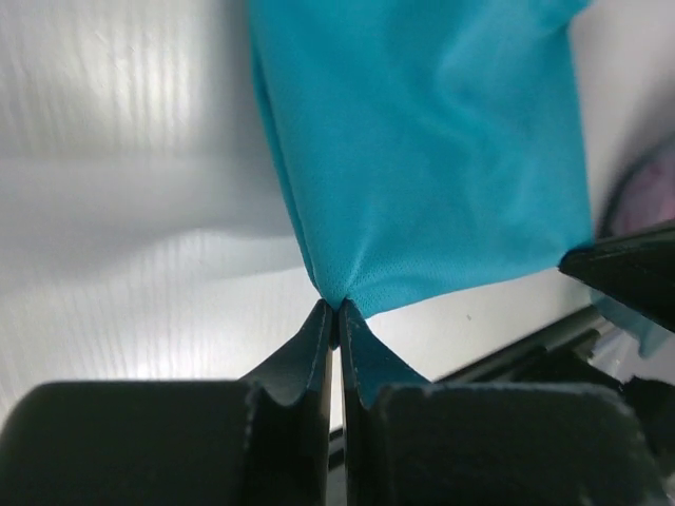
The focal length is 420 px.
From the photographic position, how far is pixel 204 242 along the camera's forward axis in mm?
168

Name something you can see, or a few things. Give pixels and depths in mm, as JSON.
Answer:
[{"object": "cloth", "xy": [422, 148], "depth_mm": 208}]

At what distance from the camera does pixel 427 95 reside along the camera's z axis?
0.654ft

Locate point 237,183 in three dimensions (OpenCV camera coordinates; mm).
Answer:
(-40, -30, 166)

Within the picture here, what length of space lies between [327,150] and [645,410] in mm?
444

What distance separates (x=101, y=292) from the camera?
0.154 metres

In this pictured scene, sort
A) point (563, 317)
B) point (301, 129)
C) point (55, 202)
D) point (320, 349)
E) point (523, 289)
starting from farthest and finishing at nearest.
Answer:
1. point (563, 317)
2. point (523, 289)
3. point (301, 129)
4. point (55, 202)
5. point (320, 349)

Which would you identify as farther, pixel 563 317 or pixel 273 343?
pixel 563 317

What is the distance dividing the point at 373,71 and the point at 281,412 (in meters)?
0.168

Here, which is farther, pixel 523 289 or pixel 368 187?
pixel 523 289

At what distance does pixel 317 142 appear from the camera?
16.5cm

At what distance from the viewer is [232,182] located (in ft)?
0.538

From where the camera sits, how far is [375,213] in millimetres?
187

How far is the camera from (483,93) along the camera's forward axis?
22.3 centimetres

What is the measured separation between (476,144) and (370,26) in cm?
9.3

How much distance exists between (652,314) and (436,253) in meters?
0.142

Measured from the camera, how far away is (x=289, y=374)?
3.18 inches

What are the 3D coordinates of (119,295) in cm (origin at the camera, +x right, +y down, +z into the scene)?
(-8.4, 1.4, 15.8)
